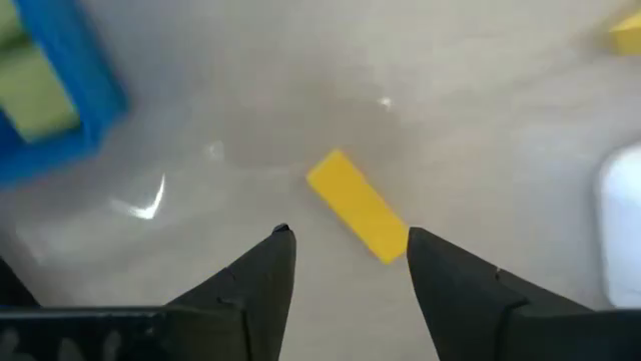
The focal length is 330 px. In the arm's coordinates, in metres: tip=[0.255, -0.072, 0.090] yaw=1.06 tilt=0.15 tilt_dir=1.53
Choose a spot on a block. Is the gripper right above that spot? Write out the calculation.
Block: at (337, 181)
Going straight down, the gripper lands at: (324, 180)
Offset right in the image ≈ 0.007 m
Offset up in the image ≈ -0.001 m
Image right, in the arm's axes = (cos(yaw), sin(yaw)) = (cos(1.06), sin(1.06)) = (0.489, 0.872)
Image up, in the arm's axes = (-sin(yaw), cos(yaw)) = (-0.872, 0.489)
Move = offset right × image right + offset up × image up = 0.007 × (0.489, 0.872) + (-0.001) × (-0.872, 0.489) = (0.004, 0.006) m
New position = tip + move = (0.255, -0.072) + (0.004, 0.006) = (0.259, -0.066) m
Distance to move = √(0.004² + 0.006²) = 0.007 m
Lined up (within 0.02 m)? 0.007 < 0.02, so yes
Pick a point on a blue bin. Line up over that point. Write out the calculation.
Blue bin: at (54, 21)
Going straight down, the gripper lands at: (324, 180)
Offset right in the image ≈ -0.119 m
Offset up in the image ≈ 0.078 m
Image right, in the arm's axes = (cos(yaw), sin(yaw)) = (cos(1.06), sin(1.06)) = (0.489, 0.872)
Image up, in the arm's axes = (-sin(yaw), cos(yaw)) = (-0.872, 0.489)
Move = offset right × image right + offset up × image up = -0.119 × (0.489, 0.872) + 0.078 × (-0.872, 0.489) = (-0.126, -0.066) m
New position = tip + move = (0.255, -0.072) + (-0.126, -0.066) = (0.129, -0.138) m
Distance to move = √((-0.126)² + (-0.066)²) = 0.142 m
Lined up before moving (within 0.02 m)? 0.142 ≥ 0.02, so no
